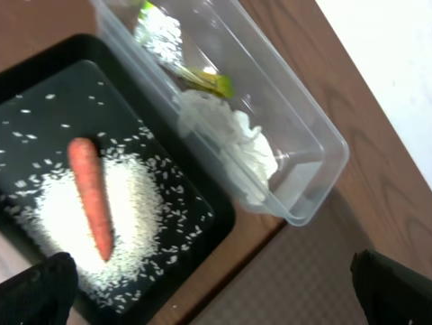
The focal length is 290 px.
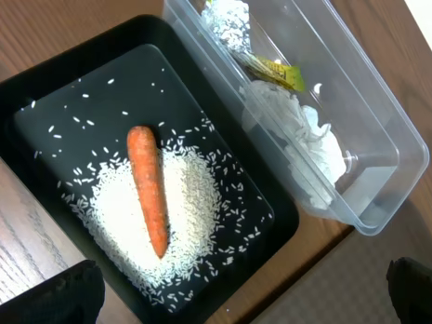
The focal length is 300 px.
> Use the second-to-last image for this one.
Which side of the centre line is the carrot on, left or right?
Left
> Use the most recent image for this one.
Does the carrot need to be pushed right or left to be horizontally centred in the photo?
Right
